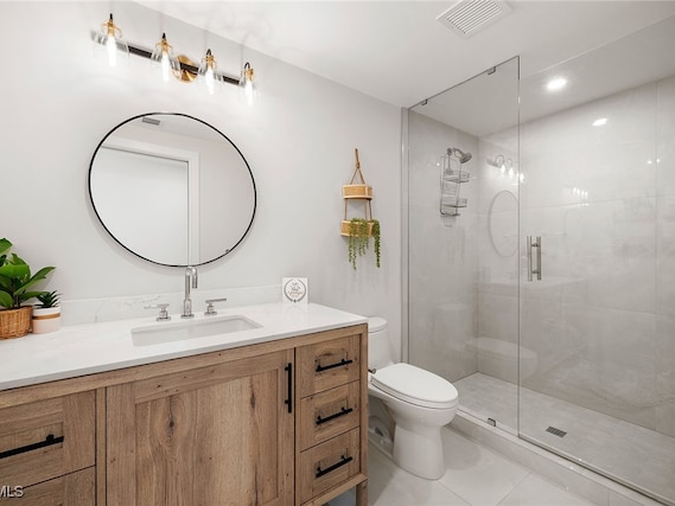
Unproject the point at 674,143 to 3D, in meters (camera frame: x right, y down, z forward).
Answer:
(1.85, -0.60, 1.84)

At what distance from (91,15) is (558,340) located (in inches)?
131

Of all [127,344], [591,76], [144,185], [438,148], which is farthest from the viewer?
[438,148]

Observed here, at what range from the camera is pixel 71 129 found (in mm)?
1297

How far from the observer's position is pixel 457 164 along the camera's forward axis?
8.26ft

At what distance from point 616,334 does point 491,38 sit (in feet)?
6.62

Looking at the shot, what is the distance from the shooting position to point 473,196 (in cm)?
249

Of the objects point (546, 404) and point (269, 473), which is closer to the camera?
point (269, 473)

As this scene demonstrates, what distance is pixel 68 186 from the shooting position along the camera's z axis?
4.25 ft

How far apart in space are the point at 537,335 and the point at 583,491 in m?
0.99

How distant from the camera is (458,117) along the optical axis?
96.7 inches

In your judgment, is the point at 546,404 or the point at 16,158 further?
the point at 546,404

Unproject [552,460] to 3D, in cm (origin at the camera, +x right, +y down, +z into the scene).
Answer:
(115, 112, 177)

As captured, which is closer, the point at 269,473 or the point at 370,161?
the point at 269,473

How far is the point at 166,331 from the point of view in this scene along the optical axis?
1359 mm

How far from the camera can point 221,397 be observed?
3.46 feet

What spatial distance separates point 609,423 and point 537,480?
0.76m

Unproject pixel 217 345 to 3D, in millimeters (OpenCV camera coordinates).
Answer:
(-407, 312, 1042)

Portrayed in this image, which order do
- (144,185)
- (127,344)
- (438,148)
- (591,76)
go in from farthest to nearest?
1. (438,148)
2. (591,76)
3. (144,185)
4. (127,344)

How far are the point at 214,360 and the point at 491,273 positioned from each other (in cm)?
217

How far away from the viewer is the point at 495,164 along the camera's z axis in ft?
7.86

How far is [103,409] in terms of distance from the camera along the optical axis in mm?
852

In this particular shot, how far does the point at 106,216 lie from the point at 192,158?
0.49 m
